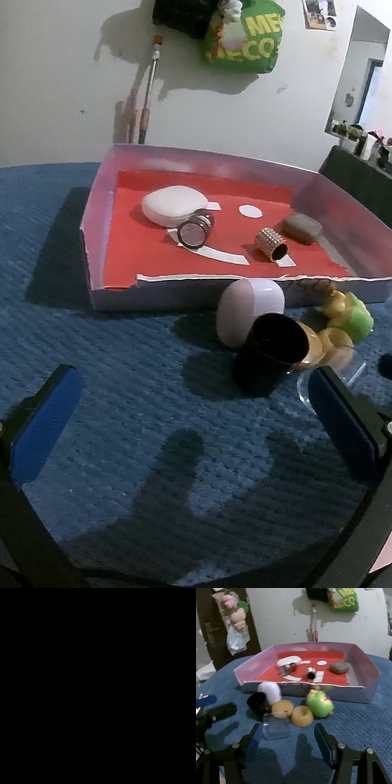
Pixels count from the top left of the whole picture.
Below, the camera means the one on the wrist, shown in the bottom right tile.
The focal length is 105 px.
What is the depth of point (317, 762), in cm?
11.2
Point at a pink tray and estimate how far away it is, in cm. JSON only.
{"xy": [371, 675], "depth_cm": 15.5}
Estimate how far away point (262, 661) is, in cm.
33.7
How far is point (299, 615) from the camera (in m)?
0.940
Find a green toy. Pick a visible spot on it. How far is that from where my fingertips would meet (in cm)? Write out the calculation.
Where the fingertips would meet: at (288, 727), depth ≈ 12.9 cm
Green toy: at (319, 706), depth ≈ 14.9 cm
Ahead = object depth − fingertip depth = 14.9 − 12.9 = 2.0 cm
Right of the fingertips ≈ 4.7 cm
Down from the fingertips ≈ -2.5 cm
Total distance = √(ahead² + right² + down²) = √(2.0² + 4.7² + (-2.5)²) = 5.7 cm
